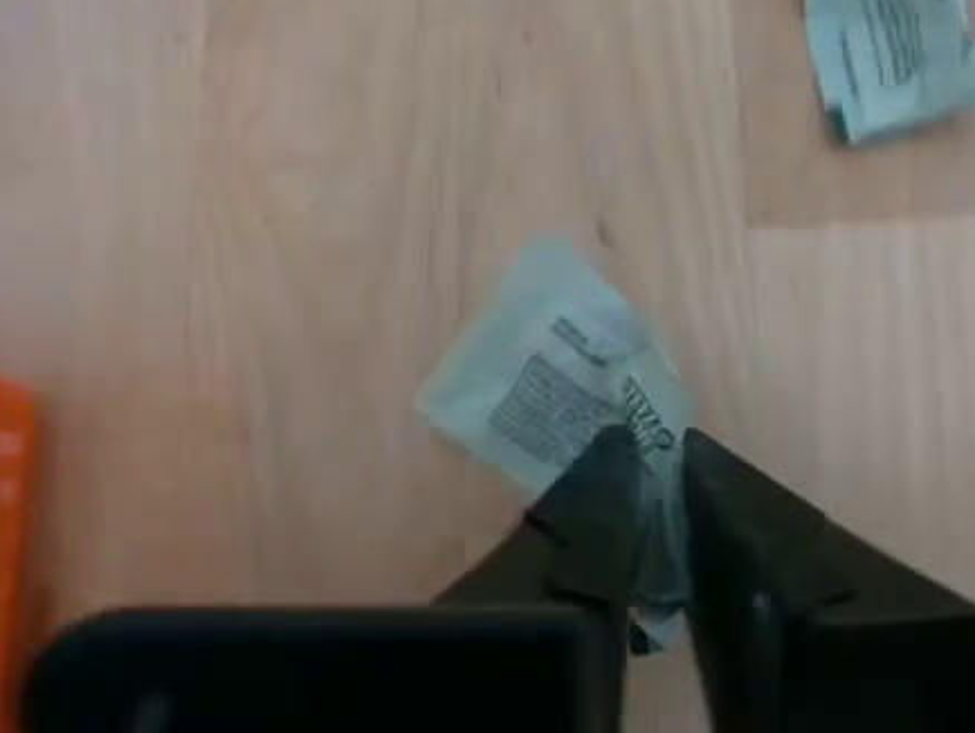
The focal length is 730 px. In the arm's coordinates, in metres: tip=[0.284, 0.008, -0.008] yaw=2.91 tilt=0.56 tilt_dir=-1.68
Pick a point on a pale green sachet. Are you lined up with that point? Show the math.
Pale green sachet: at (556, 383)
Spot straight below the gripper: (647, 458)
Offset right in the picture ≈ -0.014 m
Offset up in the picture ≈ 0.011 m
Picture right, in the arm's axes = (cos(yaw), sin(yaw)) = (cos(2.91), sin(2.91)) = (-0.973, 0.230)
Picture up, in the arm's axes = (-sin(yaw), cos(yaw)) = (-0.230, -0.973)
Move = offset right · picture right + offset up · picture up = -0.014 · (-0.973, 0.230) + 0.011 · (-0.230, -0.973) = (0.011, -0.014) m
Target = tip + move = (0.284, 0.008) + (0.011, -0.014) = (0.295, -0.006) m
Length of the move = √(0.011² + (-0.014)²) = 0.018 m
Lined up (within 0.02 m)? 0.018 < 0.02, so yes
